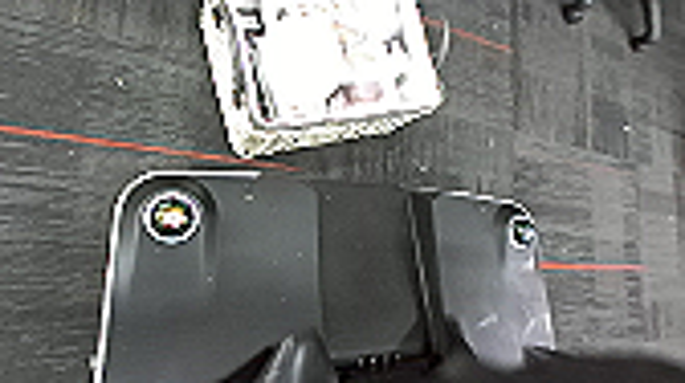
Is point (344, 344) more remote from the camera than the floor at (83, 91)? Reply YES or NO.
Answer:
NO
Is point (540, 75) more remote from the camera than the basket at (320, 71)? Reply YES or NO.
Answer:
YES
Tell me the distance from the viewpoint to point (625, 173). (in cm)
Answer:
130.4 cm
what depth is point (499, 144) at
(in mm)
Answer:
1035 mm
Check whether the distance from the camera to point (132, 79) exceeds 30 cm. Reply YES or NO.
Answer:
YES
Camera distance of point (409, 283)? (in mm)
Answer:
554 mm
